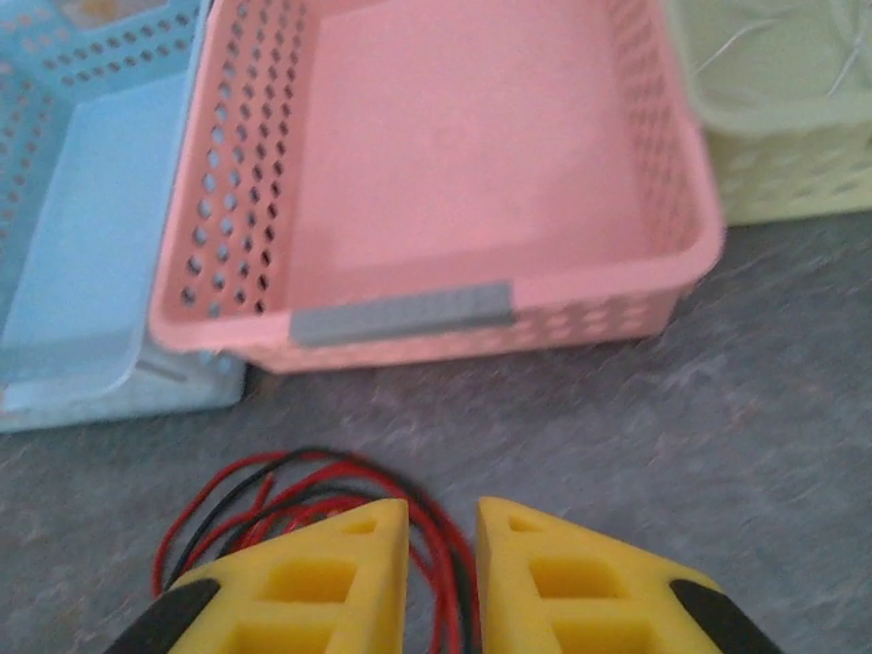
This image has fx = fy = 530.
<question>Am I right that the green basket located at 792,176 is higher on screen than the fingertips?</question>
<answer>Yes.</answer>
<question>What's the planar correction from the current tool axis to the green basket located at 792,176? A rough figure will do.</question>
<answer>5 in to the right and 1 in up.</answer>
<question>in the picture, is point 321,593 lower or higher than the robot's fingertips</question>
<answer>Lower.</answer>
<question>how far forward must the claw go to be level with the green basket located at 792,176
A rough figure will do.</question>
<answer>About 5 in.</answer>
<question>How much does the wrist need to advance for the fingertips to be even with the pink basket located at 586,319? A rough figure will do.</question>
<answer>About 5 in.</answer>
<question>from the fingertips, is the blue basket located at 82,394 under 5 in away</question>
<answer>No</answer>
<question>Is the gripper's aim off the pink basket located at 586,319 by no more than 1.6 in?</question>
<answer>No</answer>
